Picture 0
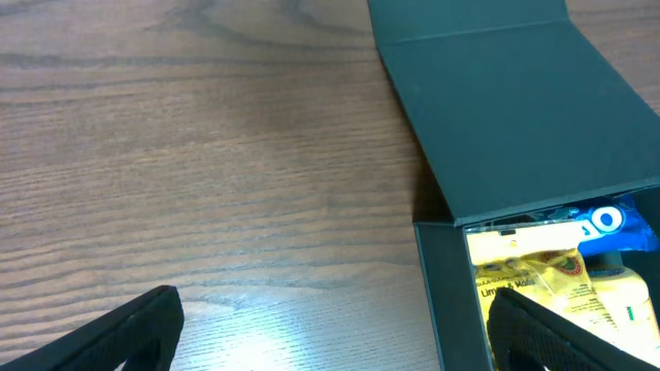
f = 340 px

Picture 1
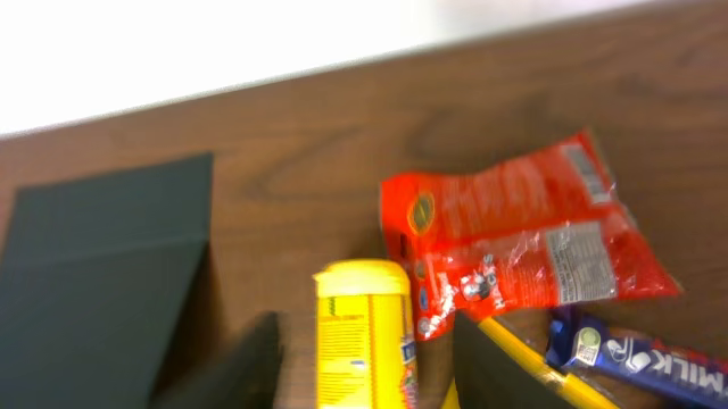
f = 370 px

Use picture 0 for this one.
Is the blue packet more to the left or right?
Right.
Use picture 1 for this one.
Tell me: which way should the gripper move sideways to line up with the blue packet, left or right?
Right.
